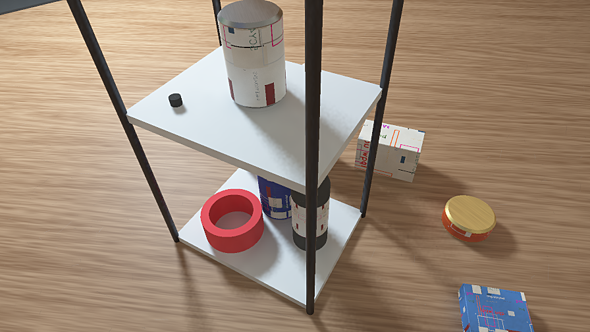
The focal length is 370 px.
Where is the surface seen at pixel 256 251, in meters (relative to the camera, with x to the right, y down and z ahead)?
(-0.065, 0.146, 0.625)

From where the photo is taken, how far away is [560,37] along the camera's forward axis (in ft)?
3.87

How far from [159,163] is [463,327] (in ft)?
2.14

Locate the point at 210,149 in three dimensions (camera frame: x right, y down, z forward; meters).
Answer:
(-0.096, -0.019, 0.415)

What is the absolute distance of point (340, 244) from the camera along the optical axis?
0.63 m

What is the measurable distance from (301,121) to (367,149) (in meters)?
0.32

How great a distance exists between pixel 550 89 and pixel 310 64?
981 mm

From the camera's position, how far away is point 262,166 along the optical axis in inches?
15.38

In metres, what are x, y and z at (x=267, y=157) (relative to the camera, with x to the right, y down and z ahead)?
(-0.030, -0.009, 0.401)

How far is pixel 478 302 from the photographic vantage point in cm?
53.8

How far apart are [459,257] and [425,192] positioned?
149 millimetres

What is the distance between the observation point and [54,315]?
1.864 feet

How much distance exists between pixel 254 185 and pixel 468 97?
615 mm

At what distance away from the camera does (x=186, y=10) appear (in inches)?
55.42

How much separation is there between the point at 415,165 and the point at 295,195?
11.66 inches

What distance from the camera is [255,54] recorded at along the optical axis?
1.346 feet

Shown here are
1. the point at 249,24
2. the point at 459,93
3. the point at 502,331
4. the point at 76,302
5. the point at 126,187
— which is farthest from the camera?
the point at 459,93

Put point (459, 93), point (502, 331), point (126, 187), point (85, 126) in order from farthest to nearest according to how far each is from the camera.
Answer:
point (459, 93), point (85, 126), point (126, 187), point (502, 331)

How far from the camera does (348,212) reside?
68.1cm

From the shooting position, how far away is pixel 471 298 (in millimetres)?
542

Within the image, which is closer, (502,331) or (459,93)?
(502,331)

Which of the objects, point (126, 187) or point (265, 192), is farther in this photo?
point (126, 187)
